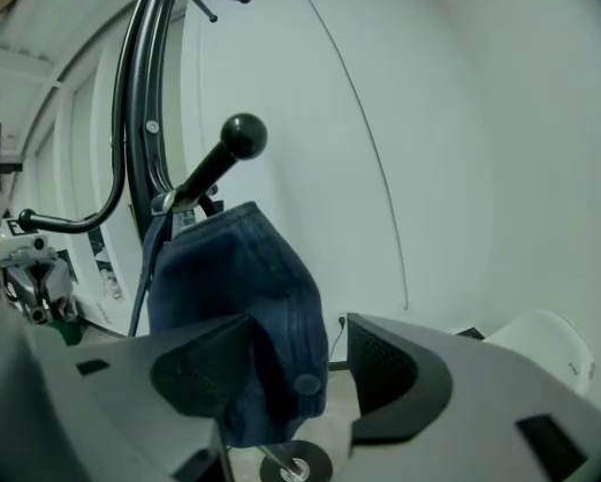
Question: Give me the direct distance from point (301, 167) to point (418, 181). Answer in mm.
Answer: My estimate is 498 mm.

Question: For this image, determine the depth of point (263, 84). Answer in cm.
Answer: It's about 55.6 cm away.

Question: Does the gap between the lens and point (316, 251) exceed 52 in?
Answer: nope

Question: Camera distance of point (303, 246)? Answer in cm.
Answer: Maybe 73.7 cm.

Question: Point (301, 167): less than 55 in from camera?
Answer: yep

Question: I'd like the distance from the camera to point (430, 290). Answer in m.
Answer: Close to 0.763 m.

